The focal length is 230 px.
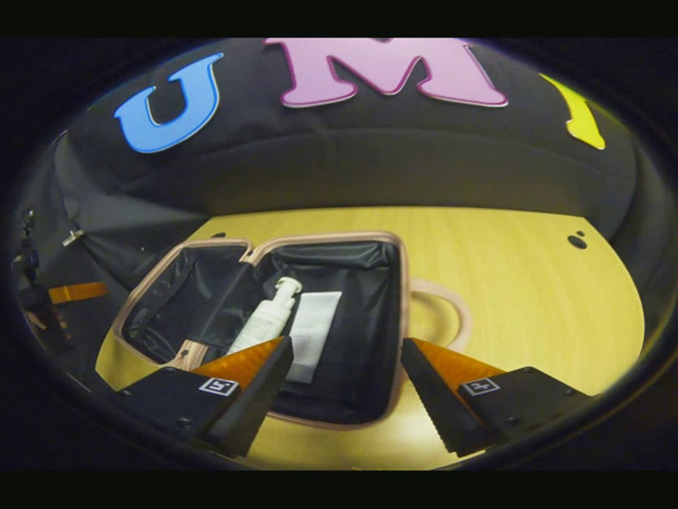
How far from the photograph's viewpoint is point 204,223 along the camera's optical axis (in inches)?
23.95

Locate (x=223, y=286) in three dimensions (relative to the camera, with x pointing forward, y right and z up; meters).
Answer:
(0.274, -0.158, -0.049)

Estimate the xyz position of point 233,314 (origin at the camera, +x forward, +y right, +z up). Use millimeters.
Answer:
(260, -139, -88)

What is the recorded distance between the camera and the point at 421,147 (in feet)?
1.089

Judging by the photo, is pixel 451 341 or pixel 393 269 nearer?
pixel 451 341

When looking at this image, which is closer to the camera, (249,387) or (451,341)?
(249,387)

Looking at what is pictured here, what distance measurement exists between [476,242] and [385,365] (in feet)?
0.974

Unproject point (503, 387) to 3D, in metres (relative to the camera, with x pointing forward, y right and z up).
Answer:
(0.057, 0.068, -0.062)

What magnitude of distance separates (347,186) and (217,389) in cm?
43.4

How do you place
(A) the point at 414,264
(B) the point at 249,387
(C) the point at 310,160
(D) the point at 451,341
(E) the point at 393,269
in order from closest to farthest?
(B) the point at 249,387, (D) the point at 451,341, (E) the point at 393,269, (A) the point at 414,264, (C) the point at 310,160

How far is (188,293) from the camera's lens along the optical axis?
29.3 centimetres

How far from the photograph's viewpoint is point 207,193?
18.97 inches

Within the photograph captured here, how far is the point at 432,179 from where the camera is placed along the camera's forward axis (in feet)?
1.273

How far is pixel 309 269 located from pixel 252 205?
0.942 ft

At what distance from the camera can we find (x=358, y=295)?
0.296 metres

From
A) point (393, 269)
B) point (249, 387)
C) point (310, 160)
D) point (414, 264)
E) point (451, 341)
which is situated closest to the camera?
point (249, 387)

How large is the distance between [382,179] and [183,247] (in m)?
0.436

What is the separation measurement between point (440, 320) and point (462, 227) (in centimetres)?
23.0

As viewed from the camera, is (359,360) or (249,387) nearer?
(249,387)

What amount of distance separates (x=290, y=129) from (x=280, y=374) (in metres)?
0.398

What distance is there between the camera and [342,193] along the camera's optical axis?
0.452m

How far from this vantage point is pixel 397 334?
7.43 inches

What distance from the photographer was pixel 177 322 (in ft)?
0.818
